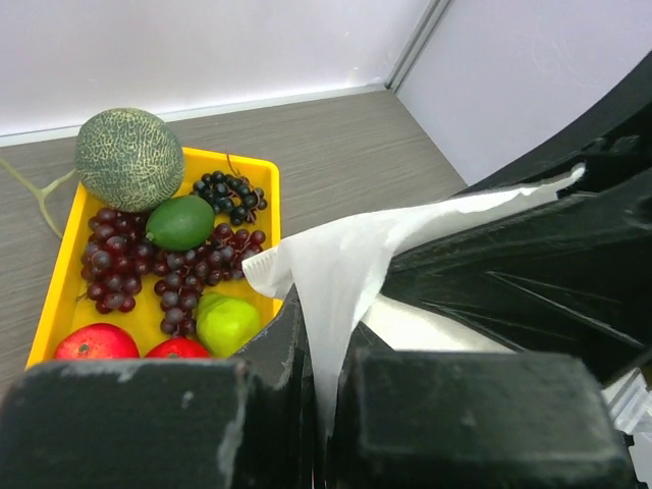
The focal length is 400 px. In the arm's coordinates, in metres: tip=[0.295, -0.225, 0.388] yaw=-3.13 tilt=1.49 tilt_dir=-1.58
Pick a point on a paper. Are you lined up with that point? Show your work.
Paper: pixel (358, 255)
Going straight down, the gripper lands at: (317, 295)
Offset right in the picture: about 0.000 m
Offset up in the picture: about -0.005 m (measured in the arm's xy plane; from this camera angle, the point appears above the landing spot)
Picture right, in the arm's axes = (cos(yaw), sin(yaw)) = (cos(-3.13), sin(-3.13)) = (-1.000, -0.012)
Picture up, in the arm's axes = (-sin(yaw), cos(yaw)) = (0.012, -1.000)
Move = offset right * picture right + offset up * picture up = 0.000 * (-1.000, -0.012) + (-0.005) * (0.012, -1.000) = (0.000, 0.005) m
New position = tip + move = (0.295, -0.225) + (0.000, 0.005) = (0.295, -0.220) m
Length of the move = sqrt(0.000^2 + 0.005^2) = 0.005 m
Lined up (within 0.02 m)? 0.005 < 0.02, so yes
